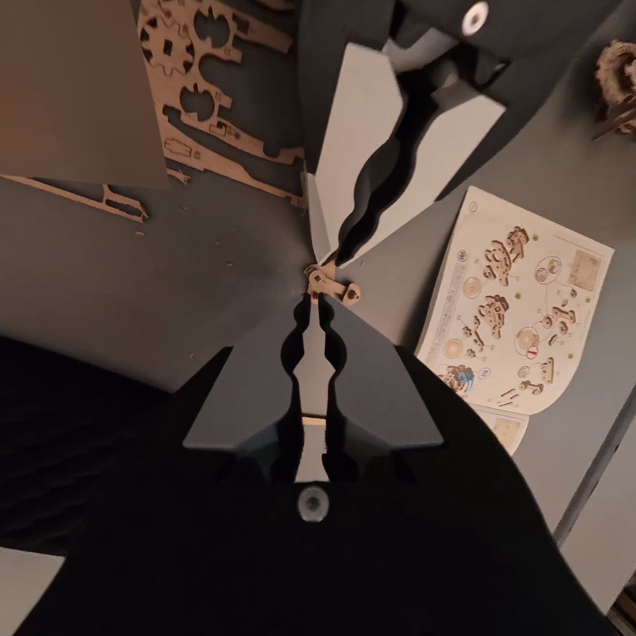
depth of the spot at pixel <231, 279> (meters)	0.166
closer: the spot at pixel <264, 84> or the spot at pixel <512, 187>	spot at pixel <264, 84>
the spot at pixel <276, 442> z-depth (meters)	0.070
distance camera to the spot at pixel <534, 263> (meters)	0.195
estimated depth of the spot at pixel <535, 227> (meters)	0.191
